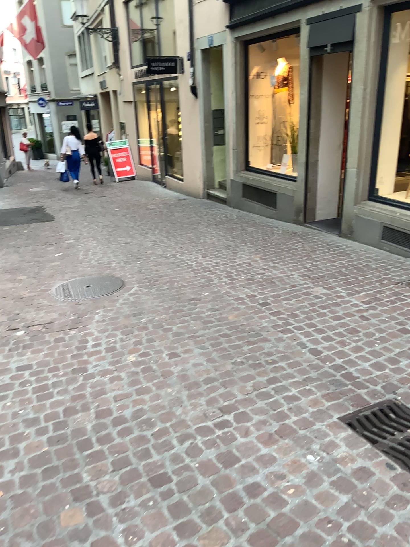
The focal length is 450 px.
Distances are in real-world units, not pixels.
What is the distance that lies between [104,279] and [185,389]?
88.8 inches

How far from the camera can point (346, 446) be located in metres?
2.14

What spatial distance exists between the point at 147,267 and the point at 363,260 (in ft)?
7.46

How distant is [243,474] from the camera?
79.1 inches

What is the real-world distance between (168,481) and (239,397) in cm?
70

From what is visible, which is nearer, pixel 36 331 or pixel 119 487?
pixel 119 487

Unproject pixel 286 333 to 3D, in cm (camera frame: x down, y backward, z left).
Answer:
(48, -330, -60)

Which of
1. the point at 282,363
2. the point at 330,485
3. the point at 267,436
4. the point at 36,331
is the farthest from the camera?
the point at 36,331

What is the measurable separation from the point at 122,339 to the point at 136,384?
0.65 m

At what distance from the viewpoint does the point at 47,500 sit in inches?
75.8

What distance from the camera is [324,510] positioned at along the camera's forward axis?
180cm

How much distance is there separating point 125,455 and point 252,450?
598mm

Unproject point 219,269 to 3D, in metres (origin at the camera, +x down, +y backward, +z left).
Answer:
(0.02, -4.77, -0.17)

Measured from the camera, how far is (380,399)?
2500mm

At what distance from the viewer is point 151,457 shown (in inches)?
84.1

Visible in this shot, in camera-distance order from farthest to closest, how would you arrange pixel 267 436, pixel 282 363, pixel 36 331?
pixel 36 331
pixel 282 363
pixel 267 436

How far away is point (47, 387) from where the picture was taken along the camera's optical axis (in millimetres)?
2746

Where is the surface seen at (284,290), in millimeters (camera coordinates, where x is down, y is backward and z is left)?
(208, -4090, -719)

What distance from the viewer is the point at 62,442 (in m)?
2.27

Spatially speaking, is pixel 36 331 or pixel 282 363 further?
pixel 36 331

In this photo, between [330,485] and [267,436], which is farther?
[267,436]

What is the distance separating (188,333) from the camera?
3391mm

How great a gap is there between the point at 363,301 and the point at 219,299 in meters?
1.20
